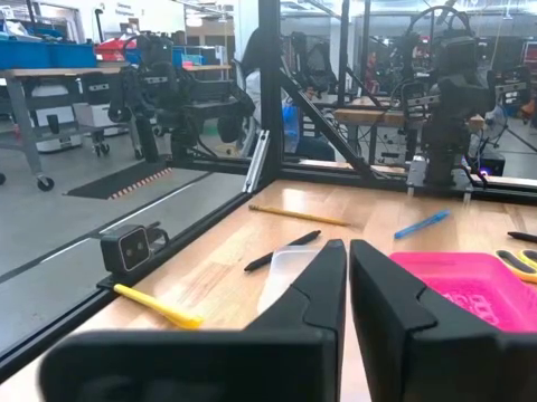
> Pushed sideways the short way to the frame's border, which border does the scissors located at (530, 264) hit, right or left?
A. left
B. right
B
> Which side edge of the image does the scissors located at (530, 264) fail to be nearer to than the black pen located at (311, 236), right or left?
A. left
B. right
A
